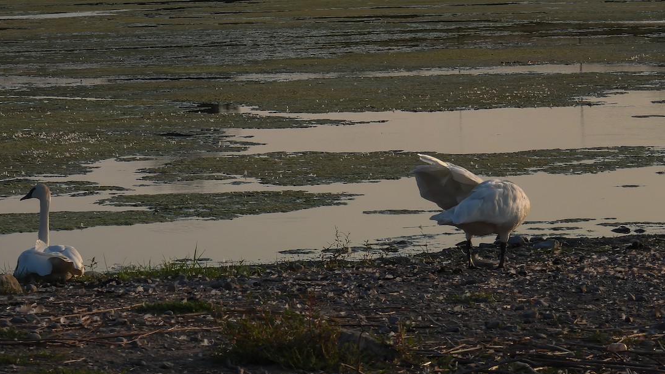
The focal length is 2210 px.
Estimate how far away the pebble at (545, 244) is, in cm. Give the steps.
Endpoints: (533, 244), (560, 244)
Real size ~ 25.4 cm
Size in the image = 560 - 533 = 27 px
Depth = focal length * real size / size in the image = 2210 * 25.4 / 27 = 2079.0 cm
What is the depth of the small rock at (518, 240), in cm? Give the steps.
Endpoints: (507, 241), (528, 241)
Real size ~ 20.6 cm
Size in the image = 528 - 507 = 21 px
Depth = focal length * real size / size in the image = 2210 * 20.6 / 21 = 2167.9 cm
